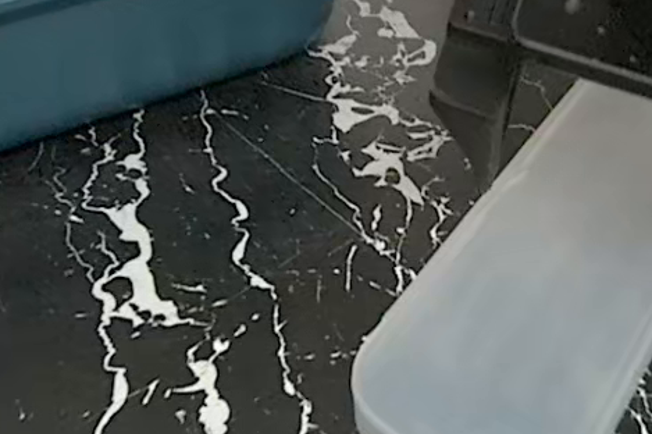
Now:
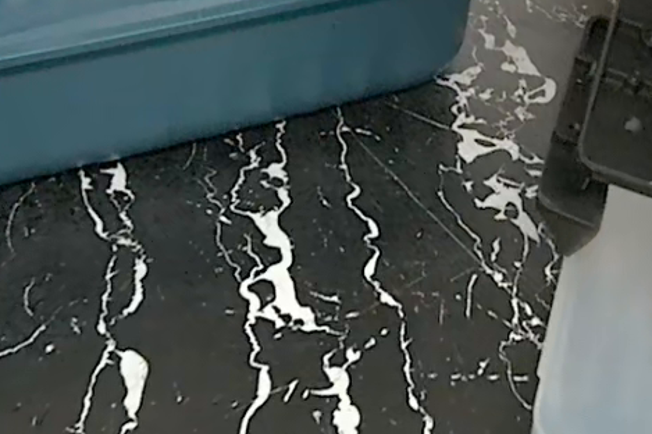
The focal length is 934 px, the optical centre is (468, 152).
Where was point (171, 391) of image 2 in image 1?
[13, 409]
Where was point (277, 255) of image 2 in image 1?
[135, 249]
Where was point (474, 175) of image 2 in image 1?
[351, 145]
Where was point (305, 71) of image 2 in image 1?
[162, 47]
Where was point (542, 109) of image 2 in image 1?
[423, 71]
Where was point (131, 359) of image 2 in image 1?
out of view
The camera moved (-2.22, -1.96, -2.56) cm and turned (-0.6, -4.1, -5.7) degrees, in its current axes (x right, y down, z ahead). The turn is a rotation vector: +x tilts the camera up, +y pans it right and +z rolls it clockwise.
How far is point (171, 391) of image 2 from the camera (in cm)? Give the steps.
Match in image 1: (13, 409)
Lens distortion: small, but non-square pixels can throw off triangulation
Estimated depth ≈ 31.4 cm
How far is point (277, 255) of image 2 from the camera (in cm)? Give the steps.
Match in image 1: (135, 249)
Lens distortion: small
Corrected for the turn = (135, 249) rotated by (0.6, 4.1, 5.7) degrees = (201, 208)
Disparity in x = 201 - 277 = -76 px
Pixels from centre = 201 - 468 = -267 px
Depth = (focal length × move right - pixels from centre × move ahead) / disparity = (934 × (-2.22) - (-267) × (-2.56)) / (-76) = (-2073.48 - 683.52) / (-76) = -2757 / (-76) = 36.3 cm
